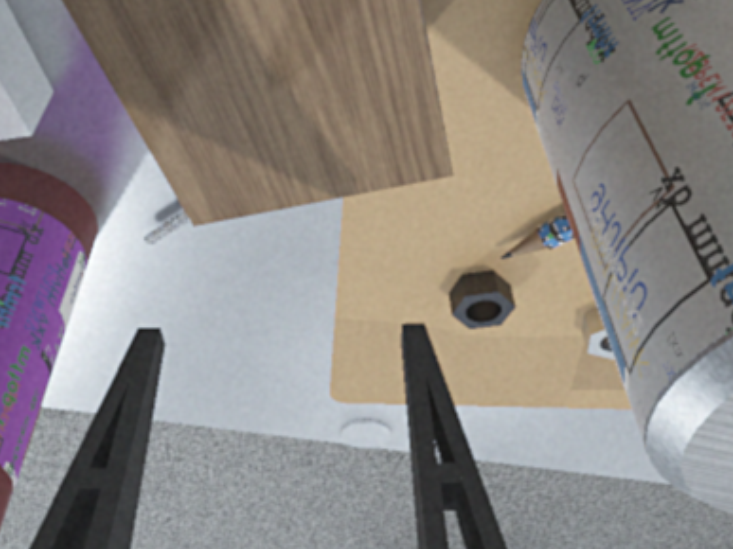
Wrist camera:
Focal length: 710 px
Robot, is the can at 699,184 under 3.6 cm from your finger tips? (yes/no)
No.
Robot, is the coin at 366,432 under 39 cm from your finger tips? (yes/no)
Yes.
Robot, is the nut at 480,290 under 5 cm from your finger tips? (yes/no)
No.
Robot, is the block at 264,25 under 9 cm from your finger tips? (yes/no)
Yes.
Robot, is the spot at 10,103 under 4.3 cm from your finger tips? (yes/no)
No.
